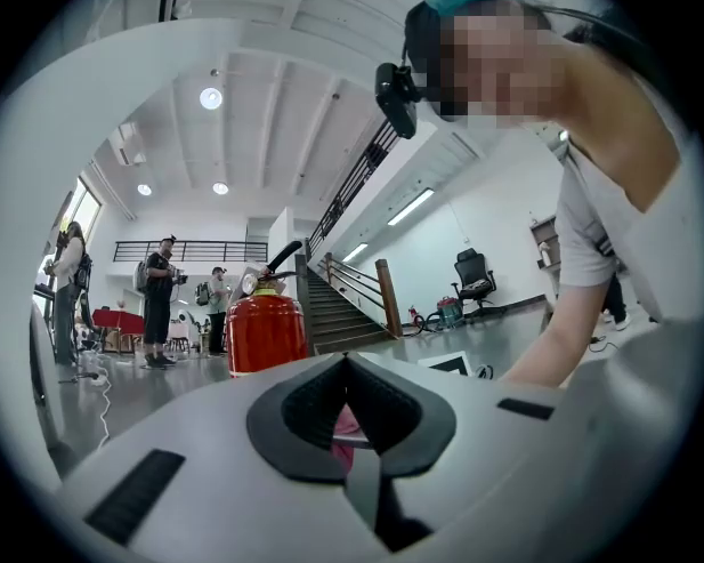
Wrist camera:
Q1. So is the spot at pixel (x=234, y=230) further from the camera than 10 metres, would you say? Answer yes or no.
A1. No.

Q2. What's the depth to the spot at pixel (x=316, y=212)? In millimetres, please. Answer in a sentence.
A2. The spot at pixel (x=316, y=212) is at a depth of 7514 millimetres.

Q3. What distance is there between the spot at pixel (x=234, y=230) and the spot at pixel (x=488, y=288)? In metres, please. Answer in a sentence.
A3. The spot at pixel (x=234, y=230) and the spot at pixel (x=488, y=288) sit about 7.425 metres from each other.

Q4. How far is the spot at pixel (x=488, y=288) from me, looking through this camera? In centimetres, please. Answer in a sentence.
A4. The distance from the camera to the spot at pixel (x=488, y=288) is 207.0 centimetres.

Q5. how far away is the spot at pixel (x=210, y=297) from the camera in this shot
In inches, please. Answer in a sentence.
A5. The depth of the spot at pixel (x=210, y=297) is 99.5 inches.

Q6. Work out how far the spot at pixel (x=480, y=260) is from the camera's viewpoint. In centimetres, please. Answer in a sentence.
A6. Looking through the camera, the spot at pixel (x=480, y=260) is about 245.4 centimetres away.

